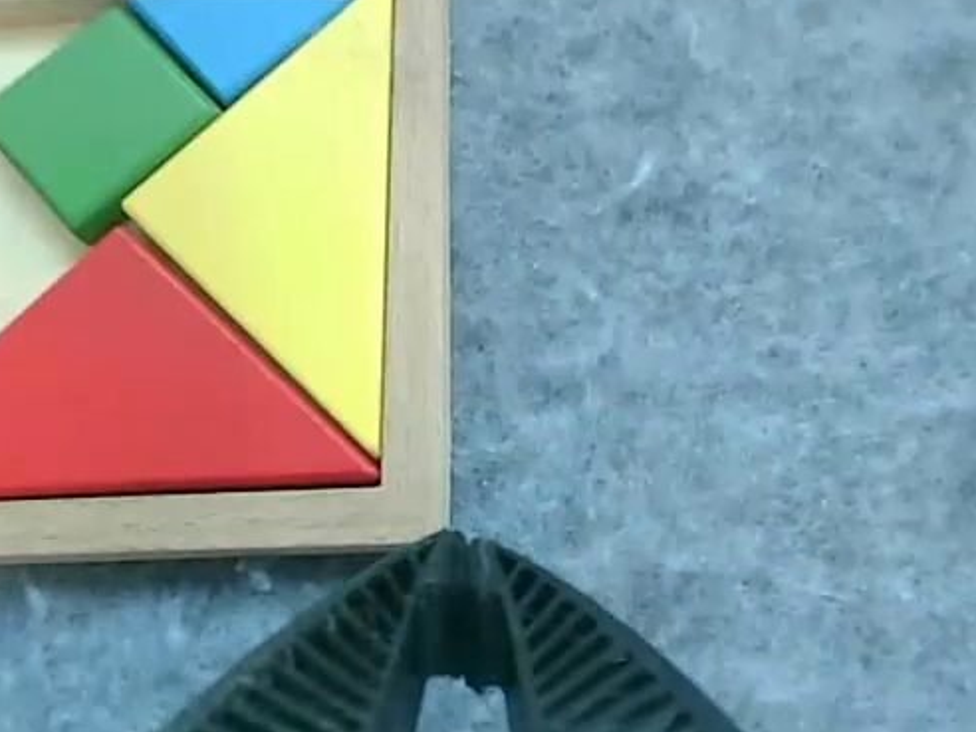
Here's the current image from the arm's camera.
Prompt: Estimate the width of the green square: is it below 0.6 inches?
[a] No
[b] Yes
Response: a

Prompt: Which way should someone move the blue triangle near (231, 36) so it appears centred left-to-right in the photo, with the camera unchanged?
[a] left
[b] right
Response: b

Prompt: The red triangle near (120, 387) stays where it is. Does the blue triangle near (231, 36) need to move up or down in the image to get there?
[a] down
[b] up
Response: a

